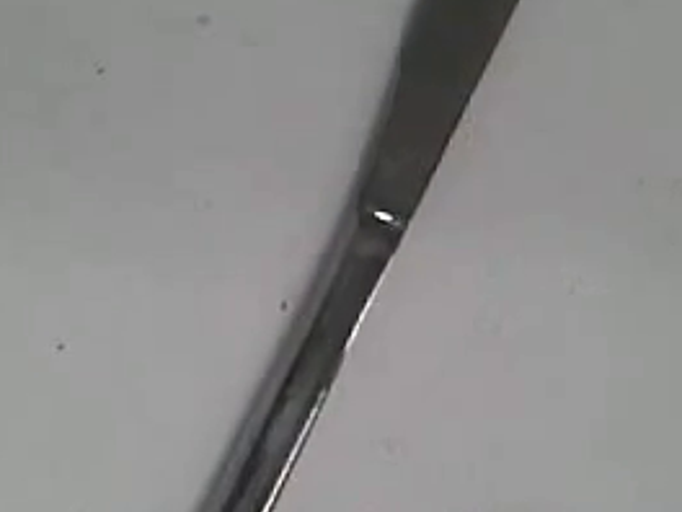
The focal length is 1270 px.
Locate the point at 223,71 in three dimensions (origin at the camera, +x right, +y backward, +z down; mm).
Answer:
(-21, -226, -33)

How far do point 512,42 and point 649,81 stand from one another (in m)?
0.028

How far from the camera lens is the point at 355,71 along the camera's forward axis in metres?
0.231

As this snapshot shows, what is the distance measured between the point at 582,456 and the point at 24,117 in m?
0.122

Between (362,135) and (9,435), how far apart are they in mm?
82

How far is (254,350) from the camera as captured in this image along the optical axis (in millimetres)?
229

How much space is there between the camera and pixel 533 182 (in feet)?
0.787

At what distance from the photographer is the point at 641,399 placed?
24.7cm

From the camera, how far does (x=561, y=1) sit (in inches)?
9.41

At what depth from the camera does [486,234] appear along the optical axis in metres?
0.239

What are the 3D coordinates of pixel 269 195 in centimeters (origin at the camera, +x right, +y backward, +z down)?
(-1.3, -22.9, -1.1)

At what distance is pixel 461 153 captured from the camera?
0.237 meters

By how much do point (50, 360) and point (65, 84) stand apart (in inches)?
1.90

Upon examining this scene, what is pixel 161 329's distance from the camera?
22.5cm

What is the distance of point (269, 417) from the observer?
231 millimetres

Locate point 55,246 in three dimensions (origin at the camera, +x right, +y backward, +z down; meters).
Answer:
(-0.050, -0.220, -0.002)

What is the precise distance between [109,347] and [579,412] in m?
0.090
